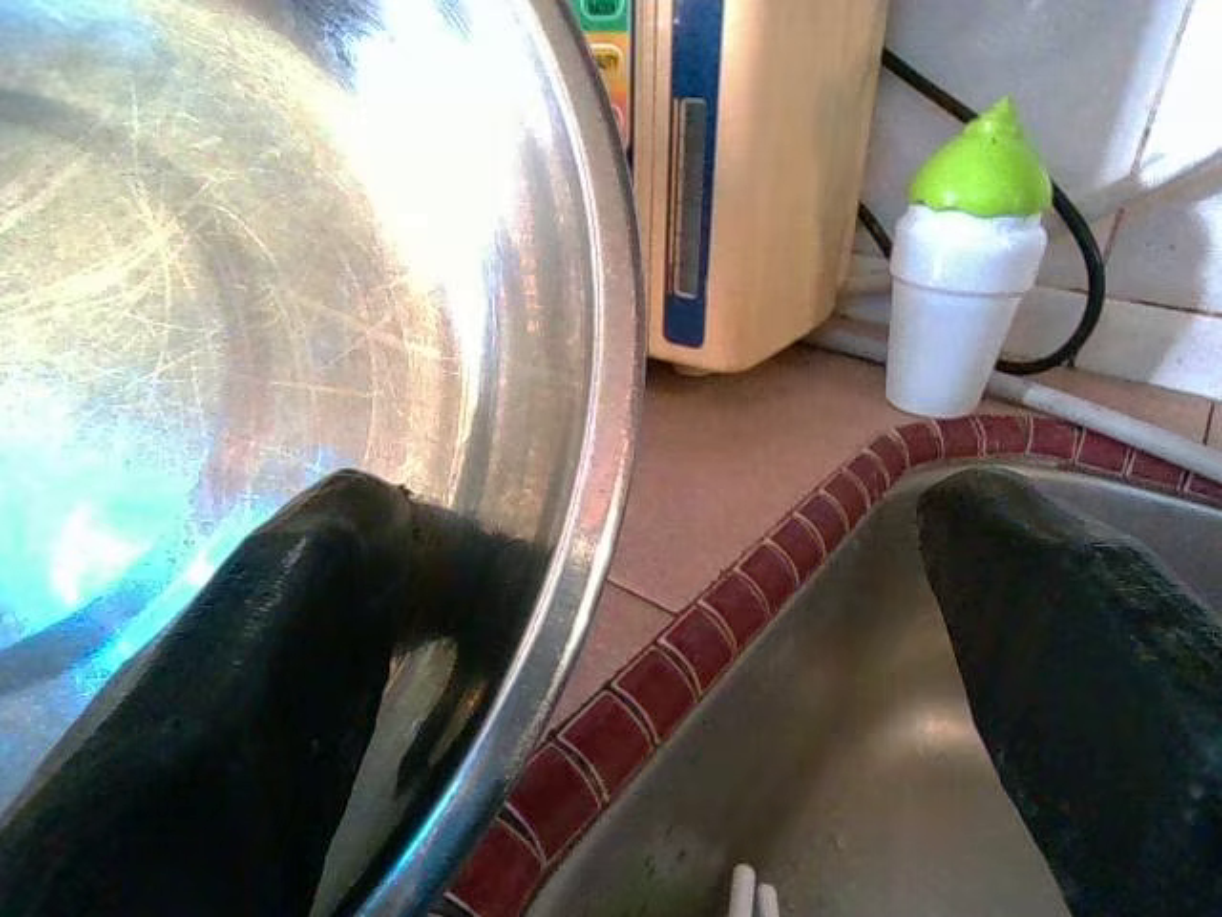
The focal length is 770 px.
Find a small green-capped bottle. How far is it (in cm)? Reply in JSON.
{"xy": [972, 258], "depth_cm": 27.7}
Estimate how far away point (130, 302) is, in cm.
11.4
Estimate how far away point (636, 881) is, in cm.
18.4
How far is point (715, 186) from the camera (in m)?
0.27
